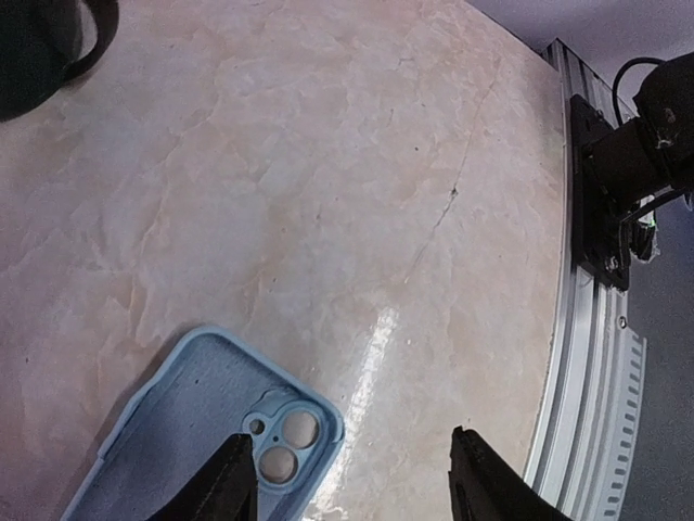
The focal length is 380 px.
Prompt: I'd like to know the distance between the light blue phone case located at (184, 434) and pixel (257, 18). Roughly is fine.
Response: Roughly 23 centimeters.

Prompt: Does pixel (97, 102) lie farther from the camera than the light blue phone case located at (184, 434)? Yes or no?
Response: Yes.

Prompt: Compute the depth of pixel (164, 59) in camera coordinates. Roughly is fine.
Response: Roughly 17 centimeters.

